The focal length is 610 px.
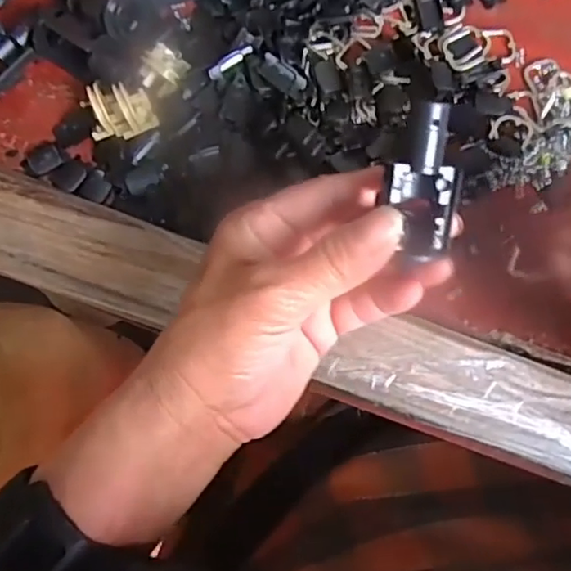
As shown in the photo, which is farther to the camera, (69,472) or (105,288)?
(105,288)

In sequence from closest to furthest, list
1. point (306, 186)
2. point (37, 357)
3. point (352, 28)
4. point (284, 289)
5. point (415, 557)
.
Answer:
point (284, 289)
point (306, 186)
point (415, 557)
point (352, 28)
point (37, 357)

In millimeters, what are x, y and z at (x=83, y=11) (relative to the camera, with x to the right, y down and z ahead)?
(-100, -136, 304)

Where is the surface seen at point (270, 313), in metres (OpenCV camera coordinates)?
(-0.005, 0.009, 0.198)

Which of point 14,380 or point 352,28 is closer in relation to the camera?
point 352,28

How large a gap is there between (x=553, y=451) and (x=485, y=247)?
0.10 m

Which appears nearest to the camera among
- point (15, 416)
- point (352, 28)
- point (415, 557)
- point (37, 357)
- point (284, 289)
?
point (284, 289)

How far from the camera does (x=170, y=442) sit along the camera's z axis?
0.21m

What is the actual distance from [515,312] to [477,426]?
6.1cm

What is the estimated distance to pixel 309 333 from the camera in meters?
0.24

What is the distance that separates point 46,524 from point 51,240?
137mm

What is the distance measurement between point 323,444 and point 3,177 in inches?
8.84

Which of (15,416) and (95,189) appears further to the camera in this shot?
(15,416)

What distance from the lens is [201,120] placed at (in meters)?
0.30

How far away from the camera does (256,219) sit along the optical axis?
0.22 meters

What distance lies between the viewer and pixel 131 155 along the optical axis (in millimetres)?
305

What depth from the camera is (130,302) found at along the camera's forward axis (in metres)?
0.28

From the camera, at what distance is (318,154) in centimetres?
29.4

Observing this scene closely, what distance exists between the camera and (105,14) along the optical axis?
0.30m

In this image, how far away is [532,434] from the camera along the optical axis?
26.4 cm

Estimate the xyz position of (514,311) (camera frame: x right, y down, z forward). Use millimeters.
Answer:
(109, 12, 291)

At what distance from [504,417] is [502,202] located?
0.10 m

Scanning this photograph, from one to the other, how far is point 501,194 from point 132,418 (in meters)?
0.20
